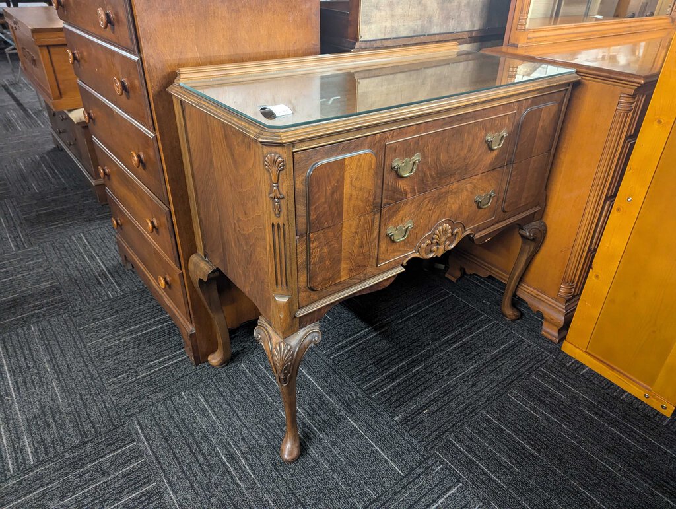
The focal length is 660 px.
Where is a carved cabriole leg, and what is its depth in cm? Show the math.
Location: (287, 374)
Endpoints: (267, 320), (291, 461)
Apparent size = √((291 − 267)² + (461 − 320)²) = 143 px
Real size ≈ 36.8 cm
Depth = focal length × real size ÷ apparent size = 660 × 36.8 ÷ 143 = 169.8 cm
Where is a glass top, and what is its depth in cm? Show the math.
Location: (364, 86)
Endpoints: (182, 86), (572, 70)
Apparent size = √((572 − 182)² + (86 − 70)²) = 390 px
Real size ≈ 100.6 cm
Depth = focal length × real size ÷ apparent size = 660 × 100.6 ÷ 390 = 170.2 cm
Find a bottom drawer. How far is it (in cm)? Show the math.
Location: (149, 257)
Endpoints: (106, 190), (189, 315)
Apparent size = √((189 − 106)² + (315 − 190)²) = 150 px
Real size ≈ 51.6 cm
Depth = focal length × real size ÷ apparent size = 660 × 51.6 ÷ 150 = 227.0 cm
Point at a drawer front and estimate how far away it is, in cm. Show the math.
Location: (446, 152)
Endpoints: (384, 181), (513, 123)
Apparent size = √((513 − 384)² + (181 − 123)²) = 141 px
Real size ≈ 37.2 cm
Depth = focal length × real size ÷ apparent size = 660 × 37.2 ÷ 141 = 174.1 cm
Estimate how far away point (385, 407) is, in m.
2.067
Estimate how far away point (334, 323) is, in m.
2.432
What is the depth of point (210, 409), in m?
2.048
